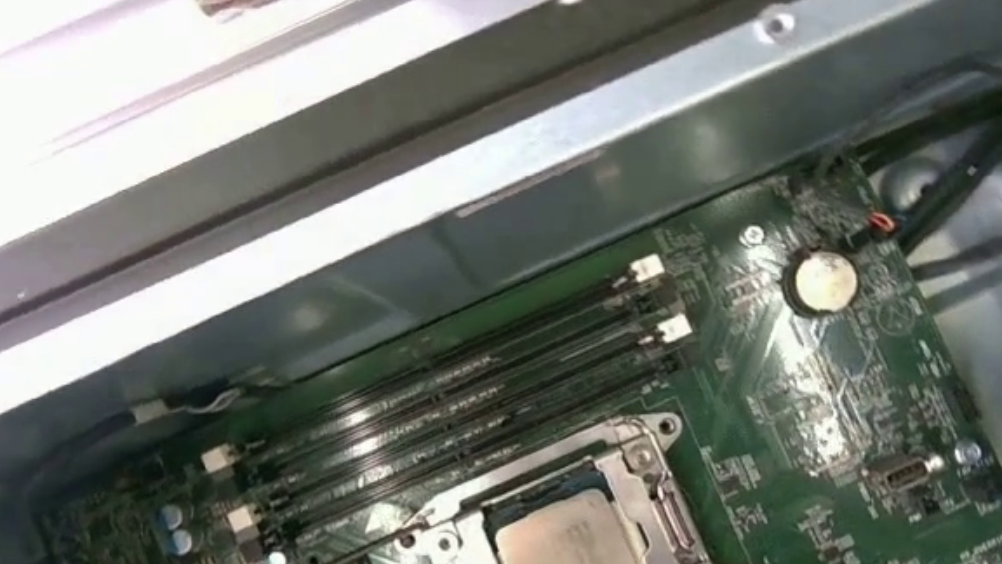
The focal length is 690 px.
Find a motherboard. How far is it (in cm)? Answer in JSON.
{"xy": [712, 422], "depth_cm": 22.9}
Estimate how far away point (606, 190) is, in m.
0.163
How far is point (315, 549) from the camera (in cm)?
23.1
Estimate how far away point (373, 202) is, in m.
0.083
